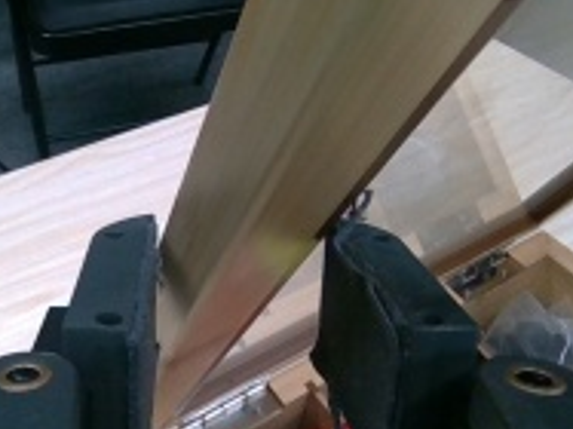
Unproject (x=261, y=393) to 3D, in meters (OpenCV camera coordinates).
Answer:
(-0.010, 0.068, 0.250)

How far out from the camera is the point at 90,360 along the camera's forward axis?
0.073 m

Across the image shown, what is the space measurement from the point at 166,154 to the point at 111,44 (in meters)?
0.699

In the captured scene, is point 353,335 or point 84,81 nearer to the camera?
point 353,335

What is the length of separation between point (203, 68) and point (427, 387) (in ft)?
5.511

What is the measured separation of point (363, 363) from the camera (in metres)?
0.088

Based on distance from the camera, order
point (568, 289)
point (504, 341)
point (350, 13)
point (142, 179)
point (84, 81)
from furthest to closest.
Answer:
point (84, 81)
point (142, 179)
point (568, 289)
point (504, 341)
point (350, 13)

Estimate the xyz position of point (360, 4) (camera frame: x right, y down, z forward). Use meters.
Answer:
(0.006, -0.019, 0.063)

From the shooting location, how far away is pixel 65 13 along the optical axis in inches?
41.12

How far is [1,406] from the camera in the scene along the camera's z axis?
62mm

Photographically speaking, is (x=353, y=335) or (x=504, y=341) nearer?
(x=353, y=335)

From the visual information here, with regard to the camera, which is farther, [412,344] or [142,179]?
[142,179]

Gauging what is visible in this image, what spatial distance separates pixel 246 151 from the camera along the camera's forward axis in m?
0.083

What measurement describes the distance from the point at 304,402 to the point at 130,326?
0.189m

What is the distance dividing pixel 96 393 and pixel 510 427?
44mm

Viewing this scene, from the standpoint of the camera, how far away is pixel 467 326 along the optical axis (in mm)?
77

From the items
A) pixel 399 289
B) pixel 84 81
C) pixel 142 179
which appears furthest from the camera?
pixel 84 81

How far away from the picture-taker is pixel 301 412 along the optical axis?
255mm

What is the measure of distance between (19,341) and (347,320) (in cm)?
28.9

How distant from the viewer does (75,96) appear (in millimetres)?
1611

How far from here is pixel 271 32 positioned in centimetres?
7.3

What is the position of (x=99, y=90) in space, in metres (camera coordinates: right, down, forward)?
(-0.474, -0.314, 1.646)

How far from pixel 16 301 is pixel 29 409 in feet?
1.050
